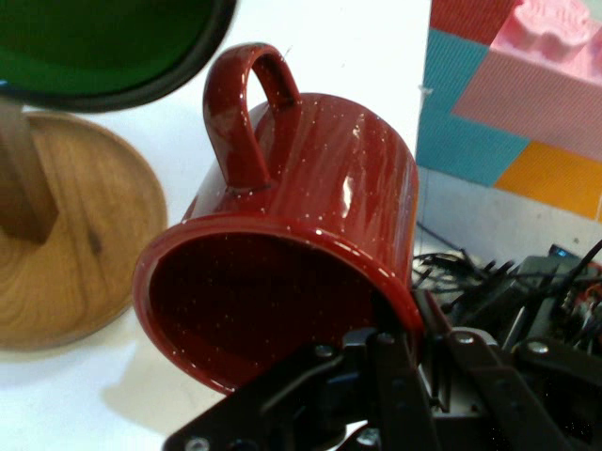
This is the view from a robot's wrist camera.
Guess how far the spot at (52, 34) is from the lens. 0.149 m
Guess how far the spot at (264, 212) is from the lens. 0.146 m
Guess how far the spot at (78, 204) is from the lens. 0.338 m
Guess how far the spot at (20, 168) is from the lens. 0.267 m
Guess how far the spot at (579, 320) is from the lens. 0.667 m
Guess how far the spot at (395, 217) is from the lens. 0.175 m
